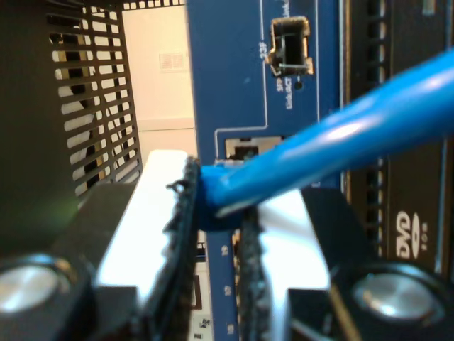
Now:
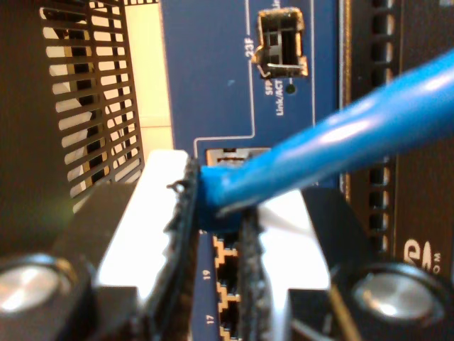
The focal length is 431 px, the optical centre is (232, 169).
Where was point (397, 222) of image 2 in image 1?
[390, 197]
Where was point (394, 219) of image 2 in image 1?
[388, 194]
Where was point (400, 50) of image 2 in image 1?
[391, 52]
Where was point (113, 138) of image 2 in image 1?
[113, 140]
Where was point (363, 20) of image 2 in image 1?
[360, 27]
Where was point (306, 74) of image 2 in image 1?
[311, 72]
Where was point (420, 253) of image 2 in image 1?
[410, 224]
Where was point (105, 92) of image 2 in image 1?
[105, 95]
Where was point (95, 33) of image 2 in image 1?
[95, 37]
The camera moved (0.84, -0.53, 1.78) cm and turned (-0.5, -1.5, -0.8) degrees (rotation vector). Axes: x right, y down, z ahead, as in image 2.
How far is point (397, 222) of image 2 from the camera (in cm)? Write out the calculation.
In image 1: (390, 197)
Lens distortion: small
Corrected for the turn = (390, 197) rotated by (0.5, 1.5, 0.8) degrees = (402, 196)
Shift in y = 196 - 222 = -26 px
Pixels from centre = 196 - 169 = 27 px
Depth = (focal length * move down - pixels from centre * move ahead) / shift = (431 * (-0.53) - 27 * 1.78) / (-26) = (-228.43 - 48.06) / (-26) = -276.49 / (-26) = 10.6 cm
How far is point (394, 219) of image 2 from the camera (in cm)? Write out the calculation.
In image 1: (388, 194)
Lens distortion: small
Corrected for the turn = (388, 194) rotated by (0.5, 1.5, 0.8) degrees = (400, 193)
Shift in y = 193 - 219 = -26 px
Pixels from centre = 193 - 169 = 24 px
Depth = (focal length * move down - pixels from centre * move ahead) / shift = (431 * (-0.53) - 24 * 1.78) / (-26) = (-228.43 - 42.72) / (-26) = -271.15 / (-26) = 10.4 cm
